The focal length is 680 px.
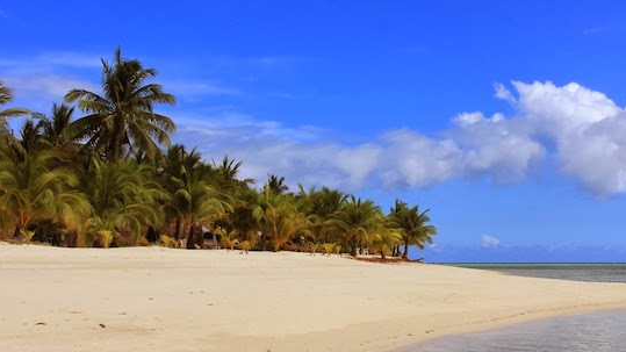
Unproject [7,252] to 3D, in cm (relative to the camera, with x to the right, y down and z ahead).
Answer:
(-842, 213, 1952)

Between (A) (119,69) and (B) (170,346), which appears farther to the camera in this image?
(A) (119,69)

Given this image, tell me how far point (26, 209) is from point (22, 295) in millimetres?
15913

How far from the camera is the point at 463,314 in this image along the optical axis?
1605 cm

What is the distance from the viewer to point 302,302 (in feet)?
48.5

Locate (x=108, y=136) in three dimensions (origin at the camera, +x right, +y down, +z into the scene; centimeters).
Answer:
(-1182, -228, 4063)

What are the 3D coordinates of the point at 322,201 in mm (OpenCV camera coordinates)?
(693, 1841, 48684)

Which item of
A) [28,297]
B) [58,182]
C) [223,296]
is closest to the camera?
[28,297]

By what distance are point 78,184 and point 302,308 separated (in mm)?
20722

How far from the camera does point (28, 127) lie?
39991 mm

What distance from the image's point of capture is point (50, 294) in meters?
12.8

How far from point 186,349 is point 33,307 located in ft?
11.9

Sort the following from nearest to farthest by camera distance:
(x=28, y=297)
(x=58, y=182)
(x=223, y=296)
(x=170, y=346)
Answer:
(x=170, y=346) < (x=28, y=297) < (x=223, y=296) < (x=58, y=182)

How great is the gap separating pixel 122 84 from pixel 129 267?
79.3ft

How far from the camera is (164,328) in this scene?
10591 mm

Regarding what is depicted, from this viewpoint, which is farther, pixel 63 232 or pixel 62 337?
pixel 63 232

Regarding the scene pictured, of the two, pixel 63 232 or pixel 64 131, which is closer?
pixel 63 232

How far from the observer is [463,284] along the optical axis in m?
23.4

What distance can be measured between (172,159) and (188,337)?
3216 cm

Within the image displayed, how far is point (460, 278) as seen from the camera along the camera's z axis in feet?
86.9

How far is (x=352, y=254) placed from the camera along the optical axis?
41063 mm

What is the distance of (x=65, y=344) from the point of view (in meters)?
8.86

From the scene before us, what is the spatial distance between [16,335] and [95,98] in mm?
32850
